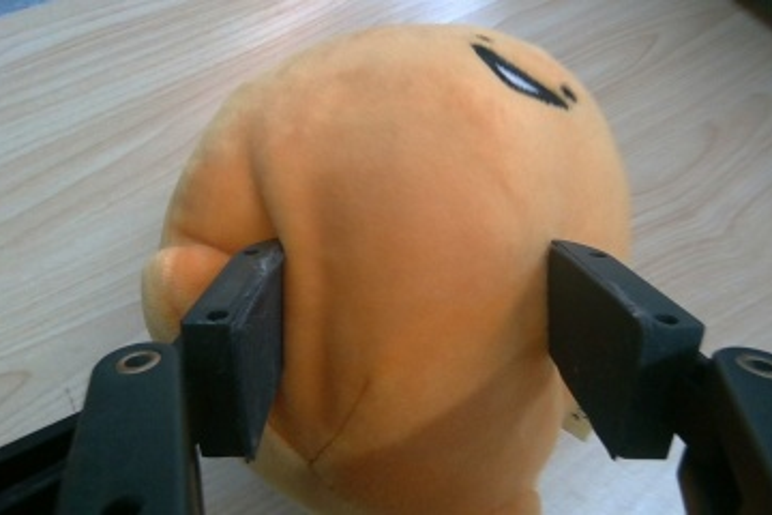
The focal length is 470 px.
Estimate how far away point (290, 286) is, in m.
0.10
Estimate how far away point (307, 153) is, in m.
0.10
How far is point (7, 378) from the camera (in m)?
0.17
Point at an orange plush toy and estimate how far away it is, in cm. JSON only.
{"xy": [410, 155], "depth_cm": 9.4}
